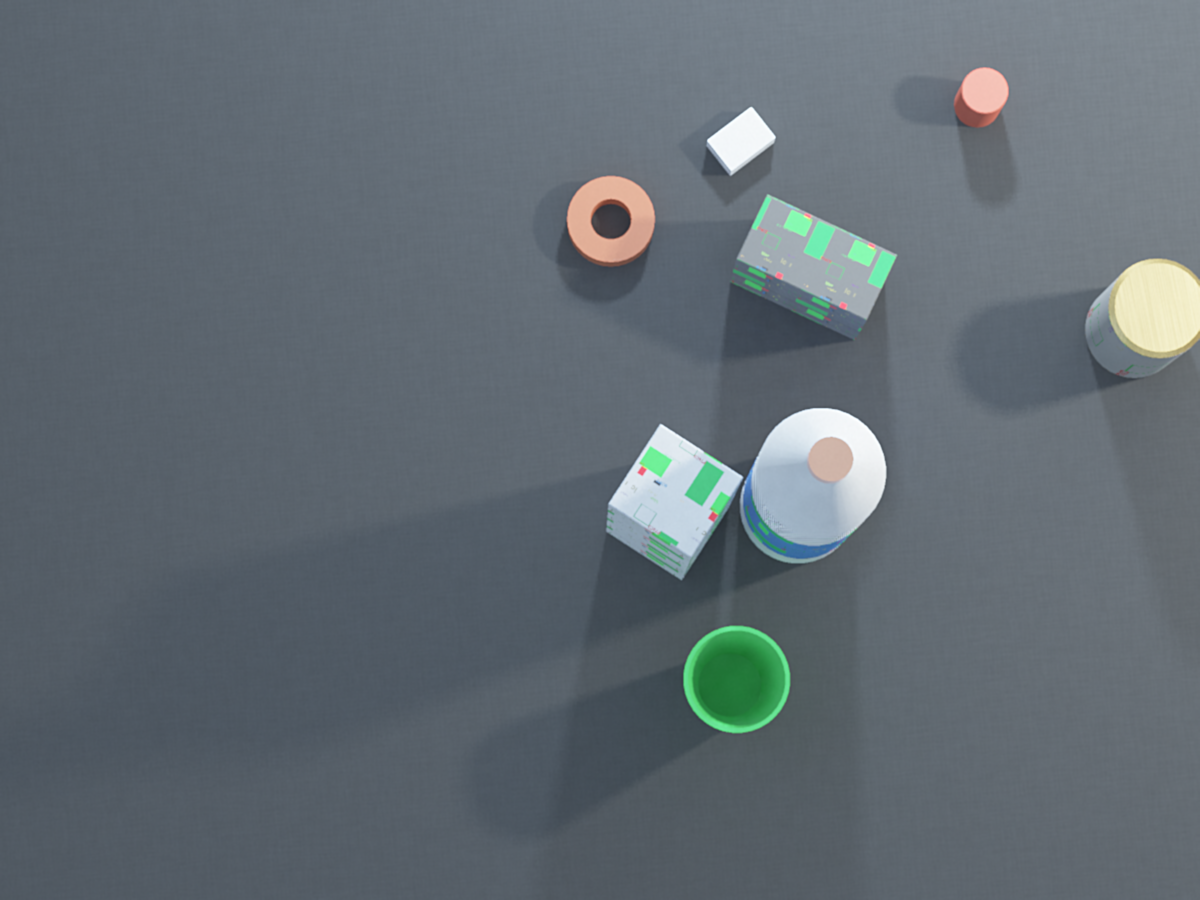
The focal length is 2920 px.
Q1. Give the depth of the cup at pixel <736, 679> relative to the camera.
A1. Seen from the camera, the cup at pixel <736, 679> lies at a depth of 7.3 feet.

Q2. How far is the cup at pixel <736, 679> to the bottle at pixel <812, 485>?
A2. Between the cup at pixel <736, 679> and the bottle at pixel <812, 485>, the distance is 1.0 feet.

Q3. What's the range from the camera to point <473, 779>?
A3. Along the camera's viewing axis, point <473, 779> is 7.3 feet out.

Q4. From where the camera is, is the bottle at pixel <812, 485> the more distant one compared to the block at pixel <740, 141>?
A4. No.

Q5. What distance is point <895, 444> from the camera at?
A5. The distance between the camera and point <895, 444> comes out to 7.4 feet.

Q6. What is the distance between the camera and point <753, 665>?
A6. Along the camera's viewing axis, point <753, 665> is 7.3 feet out.

